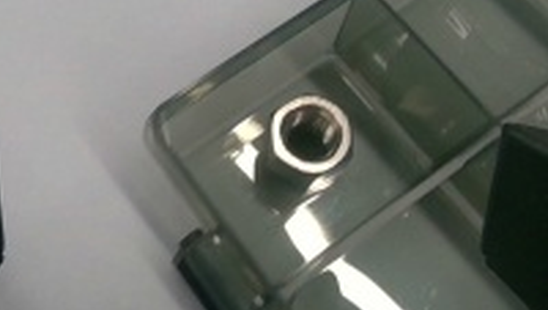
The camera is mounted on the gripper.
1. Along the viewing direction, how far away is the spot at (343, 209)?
0.174 m
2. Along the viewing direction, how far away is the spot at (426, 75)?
0.156 m
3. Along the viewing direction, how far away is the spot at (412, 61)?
0.156 m
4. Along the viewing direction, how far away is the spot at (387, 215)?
0.166 m
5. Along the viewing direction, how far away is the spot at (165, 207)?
0.169 m
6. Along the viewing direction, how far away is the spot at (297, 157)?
0.171 m
